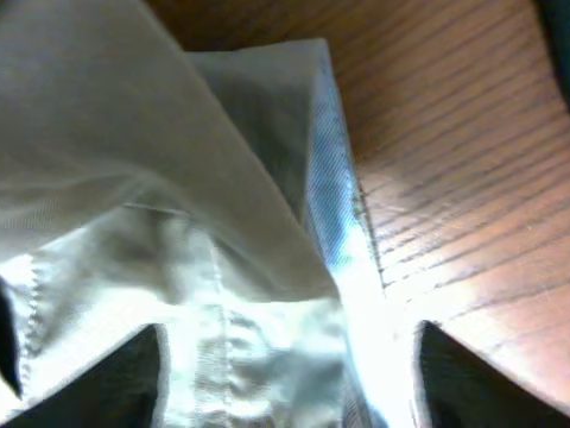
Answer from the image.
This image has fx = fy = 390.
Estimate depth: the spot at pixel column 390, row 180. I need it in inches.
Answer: 4.8 inches.
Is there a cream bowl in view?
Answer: No.
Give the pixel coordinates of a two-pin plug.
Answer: Not in this picture.
